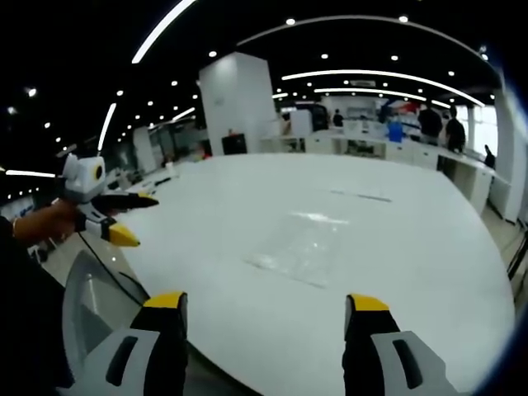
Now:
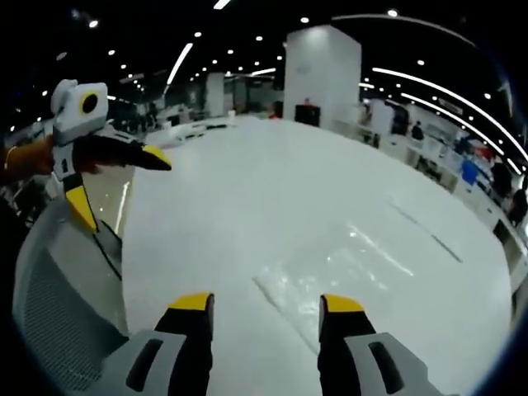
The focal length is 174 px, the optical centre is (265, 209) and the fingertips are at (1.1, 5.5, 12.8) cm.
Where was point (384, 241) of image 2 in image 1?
[330, 214]
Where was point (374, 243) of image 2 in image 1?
[322, 218]
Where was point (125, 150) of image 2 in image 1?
[126, 201]
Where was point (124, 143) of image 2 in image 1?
[124, 196]
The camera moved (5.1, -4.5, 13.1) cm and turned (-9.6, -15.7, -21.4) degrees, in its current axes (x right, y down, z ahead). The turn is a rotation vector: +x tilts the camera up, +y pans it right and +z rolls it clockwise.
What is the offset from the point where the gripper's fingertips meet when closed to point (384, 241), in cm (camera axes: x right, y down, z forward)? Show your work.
Match in image 1: (330, 214)
Lens distortion: too large to triangulate
Estimated depth ≈ 26.9 cm
Right of the camera ≈ 22.3 cm
Down from the camera ≈ 6.1 cm
From the fingertips = (right, down, depth) − fingertips = (22.3, 6.1, 26.9) − (1.1, 5.5, 12.8) = (21.2, 0.6, 14.1) cm
Between the fingers? no
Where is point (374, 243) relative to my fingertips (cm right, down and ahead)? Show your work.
Match in image 1: (322, 218)
Lens distortion: too large to triangulate
Estimated depth ≈ 26.4 cm
Right of the camera ≈ 19.5 cm
Down from the camera ≈ 6.2 cm
From the fingertips = (right, down, depth) − fingertips = (19.5, 6.2, 26.4) − (1.1, 5.5, 12.8) = (18.4, 0.7, 13.6) cm
Between the fingers? no
